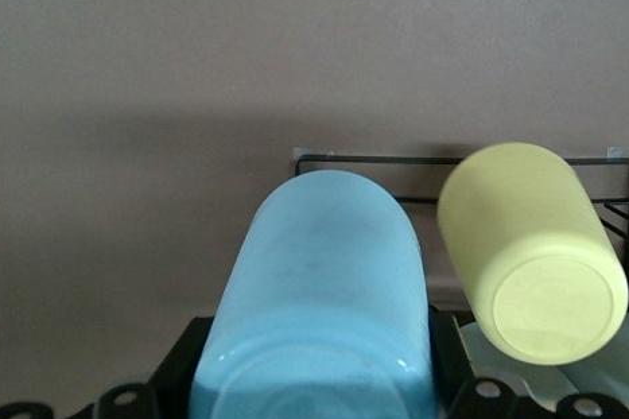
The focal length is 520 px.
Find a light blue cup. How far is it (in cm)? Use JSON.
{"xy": [315, 364], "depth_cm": 11.2}
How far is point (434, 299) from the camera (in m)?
0.367
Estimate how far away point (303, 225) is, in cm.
15.4
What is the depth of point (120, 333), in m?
0.365
